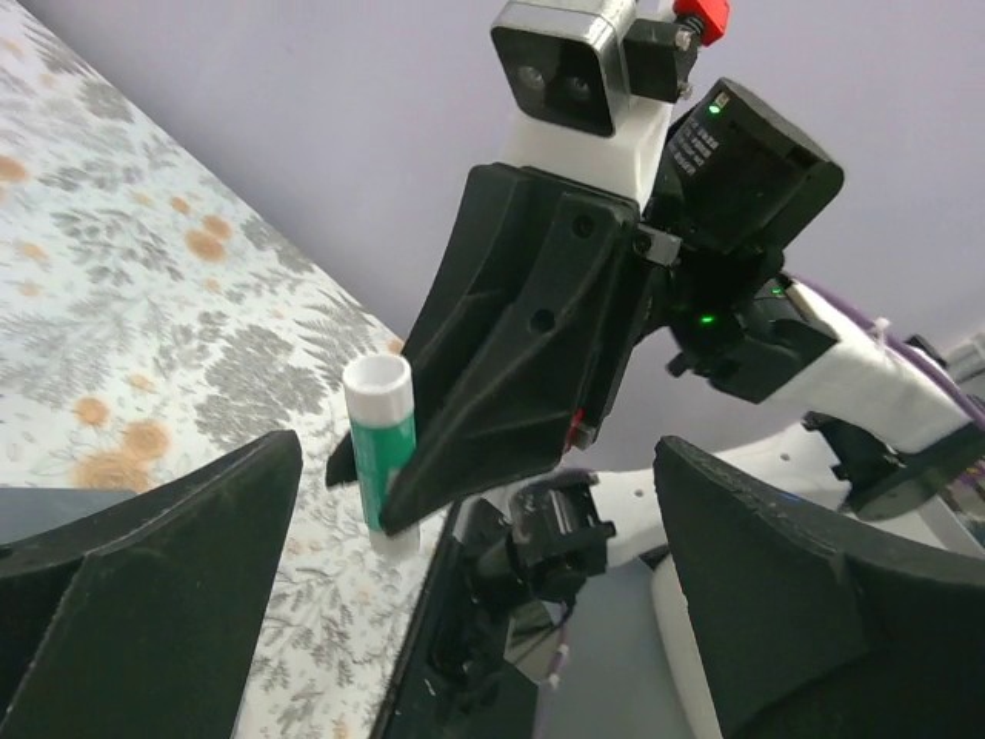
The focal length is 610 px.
jaw tips to the glue stick at (377, 384) forward along the gripper's pointing direction - 22 mm.
range to the small white cap at (397, 547) from gripper tips - 70 mm.
the glue stick at (377, 384) left/right of gripper - Left.
